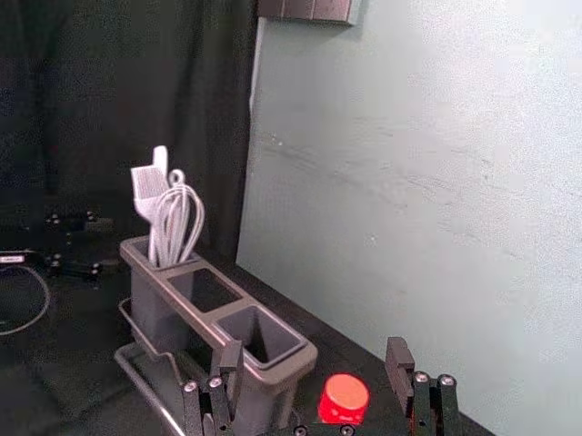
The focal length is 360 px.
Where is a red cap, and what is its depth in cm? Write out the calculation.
Position in the image: (344, 393)
Edges: (321, 395), (368, 404)
Apparent span = √((368 − 321)² + (404 − 395)²) = 48 px
Real span ≈ 3.1 cm
Distance = focal length × real span / apparent span = 360 × 3.1 / 48 = 23.2 cm
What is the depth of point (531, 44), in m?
0.575
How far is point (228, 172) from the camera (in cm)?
100.9
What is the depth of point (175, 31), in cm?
81.9
